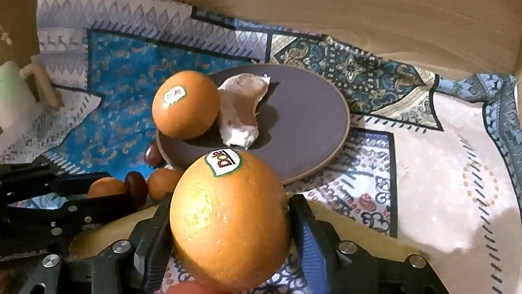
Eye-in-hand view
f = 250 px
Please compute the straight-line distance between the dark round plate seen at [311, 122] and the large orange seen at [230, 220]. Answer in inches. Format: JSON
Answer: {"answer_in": 6.9}
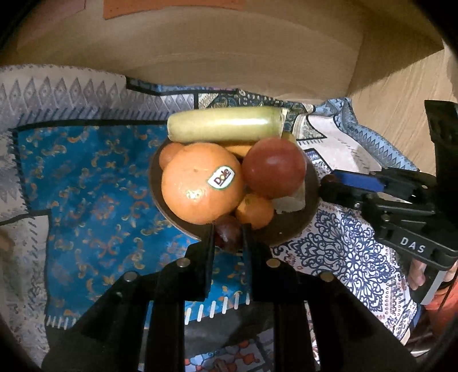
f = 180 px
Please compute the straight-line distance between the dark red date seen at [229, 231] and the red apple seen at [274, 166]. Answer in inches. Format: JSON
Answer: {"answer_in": 2.1}
